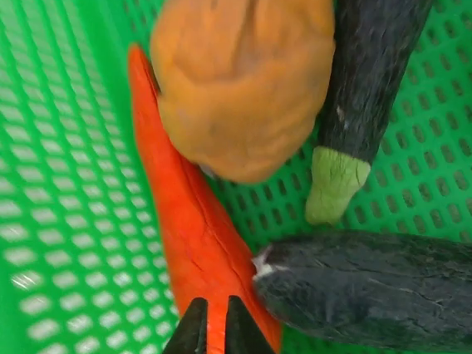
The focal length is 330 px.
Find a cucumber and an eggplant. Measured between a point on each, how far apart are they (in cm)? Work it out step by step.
Cucumber: at (384, 291), depth ~ 10.1 cm
Eggplant: at (378, 28), depth ~ 10.6 cm
Difference across the image ~ 8.5 cm
Depth difference = 10.6 - 10.1 = 0.5 cm
Straight-line distance = sqrt(difference across the image**2 + depth difference**2) = sqrt(8.5**2 + 0.5**2) = 8.5 cm
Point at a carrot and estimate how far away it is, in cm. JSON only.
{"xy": [210, 266], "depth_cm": 12.2}
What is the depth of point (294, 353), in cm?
14.6
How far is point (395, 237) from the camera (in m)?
0.115
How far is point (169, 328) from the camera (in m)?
0.132
